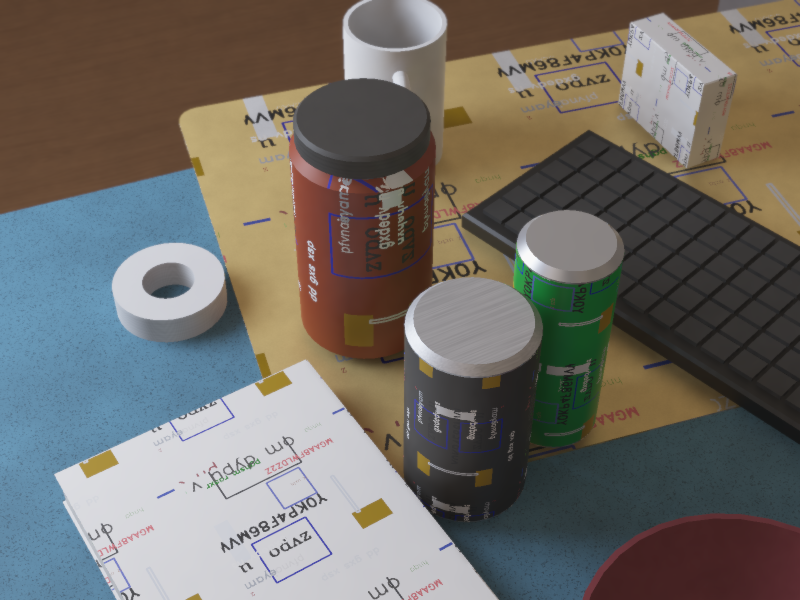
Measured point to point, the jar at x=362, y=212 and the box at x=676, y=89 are 30 cm apart.
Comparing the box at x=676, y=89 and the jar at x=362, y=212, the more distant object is the box.
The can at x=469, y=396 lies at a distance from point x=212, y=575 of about 15 cm.
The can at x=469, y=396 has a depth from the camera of 59 cm.
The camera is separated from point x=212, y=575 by 62 cm.
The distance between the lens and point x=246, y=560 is 62 cm.
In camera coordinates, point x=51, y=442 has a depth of 71 cm.
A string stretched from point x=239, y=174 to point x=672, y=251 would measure 30 cm.
